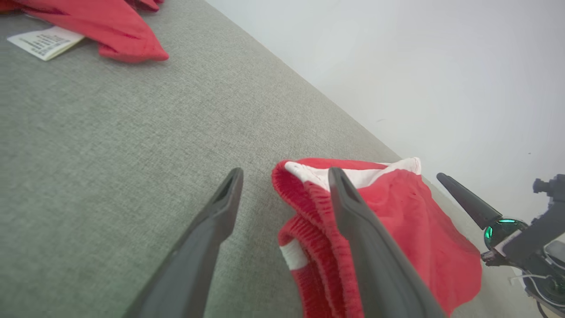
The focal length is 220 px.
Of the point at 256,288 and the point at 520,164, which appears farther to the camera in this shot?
the point at 520,164

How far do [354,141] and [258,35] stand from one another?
14.47 inches

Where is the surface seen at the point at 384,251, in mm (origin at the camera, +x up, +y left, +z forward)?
(-25, -31, 64)

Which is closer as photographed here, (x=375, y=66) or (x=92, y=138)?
(x=92, y=138)

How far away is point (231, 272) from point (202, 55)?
0.209 meters

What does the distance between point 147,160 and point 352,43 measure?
51.5cm

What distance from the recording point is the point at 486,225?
0.883 feet

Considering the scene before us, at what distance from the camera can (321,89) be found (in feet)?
1.821

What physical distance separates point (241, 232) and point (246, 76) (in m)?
0.183

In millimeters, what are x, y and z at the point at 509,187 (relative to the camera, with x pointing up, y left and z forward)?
(-59, -710, 638)

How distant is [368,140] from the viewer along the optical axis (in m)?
0.368

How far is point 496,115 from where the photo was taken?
0.523 m

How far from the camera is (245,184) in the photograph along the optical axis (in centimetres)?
15.7

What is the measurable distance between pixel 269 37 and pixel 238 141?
0.435 meters

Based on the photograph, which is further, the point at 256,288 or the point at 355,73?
the point at 355,73

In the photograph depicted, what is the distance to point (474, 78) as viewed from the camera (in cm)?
48.5

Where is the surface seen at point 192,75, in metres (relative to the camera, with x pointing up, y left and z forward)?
(0.084, 0.082, 0.190)

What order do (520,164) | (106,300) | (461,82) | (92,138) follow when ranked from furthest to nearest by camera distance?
(520,164), (461,82), (92,138), (106,300)

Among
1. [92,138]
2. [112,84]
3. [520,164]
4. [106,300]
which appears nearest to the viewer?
[106,300]

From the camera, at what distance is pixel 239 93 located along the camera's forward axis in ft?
0.700

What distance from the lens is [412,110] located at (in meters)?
0.550

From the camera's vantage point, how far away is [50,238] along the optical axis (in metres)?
0.089

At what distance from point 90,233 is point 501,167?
2.939ft
